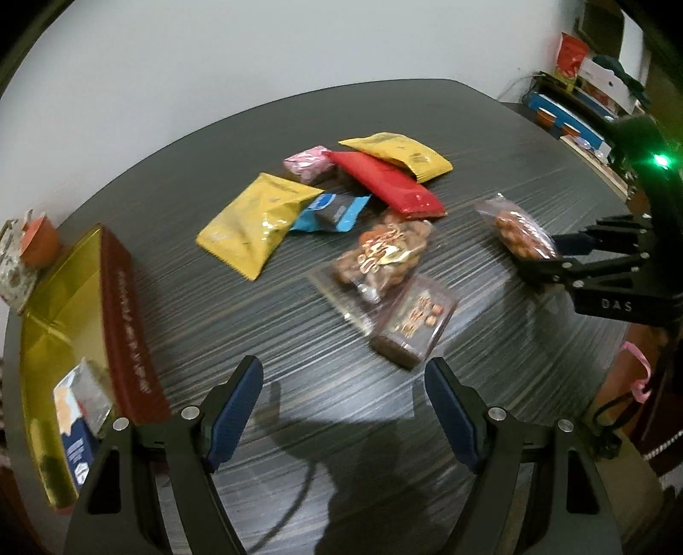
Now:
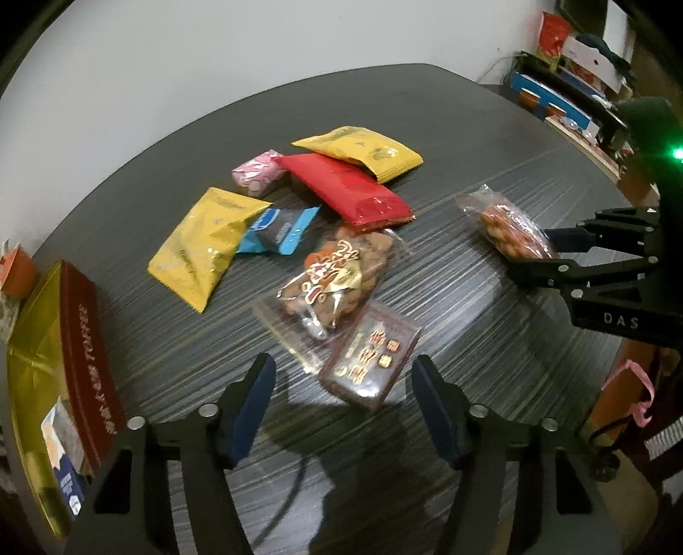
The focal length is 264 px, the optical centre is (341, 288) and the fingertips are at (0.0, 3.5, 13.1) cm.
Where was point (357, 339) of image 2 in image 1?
[408, 302]
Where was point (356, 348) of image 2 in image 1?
[407, 309]
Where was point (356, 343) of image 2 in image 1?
[406, 305]
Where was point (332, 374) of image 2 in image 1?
[387, 330]
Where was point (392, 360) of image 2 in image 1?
[436, 321]
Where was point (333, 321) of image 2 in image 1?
[383, 290]
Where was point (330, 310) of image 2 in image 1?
[381, 280]
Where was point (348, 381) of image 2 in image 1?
[400, 336]
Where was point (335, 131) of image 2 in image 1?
[375, 135]
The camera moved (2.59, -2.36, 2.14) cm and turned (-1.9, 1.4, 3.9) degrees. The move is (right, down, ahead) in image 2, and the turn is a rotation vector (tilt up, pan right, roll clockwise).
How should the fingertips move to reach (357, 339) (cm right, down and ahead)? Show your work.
Match in image 1: (408, 302)
Lens distortion: small
Corrected for the turn = (408, 302) rotated by (1.9, -1.4, -3.9) degrees = (402, 289)
Parallax in y = 289 − 339 = -50 px
Pixels from centre = 289 − 288 = 1 px
Depth = (focal length × move down − pixels from centre × move ahead) ÷ parallax = (264 × (-2.36) − 1 × 2.14) ÷ (-50) = (-623.04 − 2.14) ÷ (-50) = -625.18 ÷ (-50) = 12.5 cm
Right of the camera = (x − centre x) × depth ÷ focal length = (357 − 341) × 12.5 ÷ 264 = 0.8 cm
Down from the camera = (y − centre y) × depth ÷ focal length = (339 − 288) × 12.5 ÷ 264 = 2.4 cm
From the fingertips = (right, down, depth) − fingertips = (0.8, 2.4, 12.5) − (0.0, 3.5, 13.1) = (0.8, -1.1, -0.6) cm
Between the fingers? maybe
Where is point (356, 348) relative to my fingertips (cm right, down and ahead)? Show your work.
Match in image 1: (407, 309)
Lens distortion: small
Corrected for the turn = (407, 309) rotated by (1.9, -1.4, -3.9) degrees = (401, 296)
Parallax in y = 296 − 348 = -52 px
Pixels from centre = 296 − 288 = 8 px
Depth = (focal length × move down − pixels from centre × move ahead) ÷ parallax = (264 × (-2.36) − 8 × 2.14) ÷ (-52) = (-623.04 − 17.12) ÷ (-52) = -640.16 ÷ (-52) = 12.3 cm
Right of the camera = (x − centre x) × depth ÷ focal length = (356 − 341) × 12.3 ÷ 264 = 0.7 cm
Down from the camera = (y − centre y) × depth ÷ focal length = (348 − 288) × 12.3 ÷ 264 = 2.8 cm
From the fingertips = (right, down, depth) − fingertips = (0.7, 2.8, 12.3) − (0.0, 3.5, 13.1) = (0.7, -0.7, -0.8) cm
Between the fingers? yes
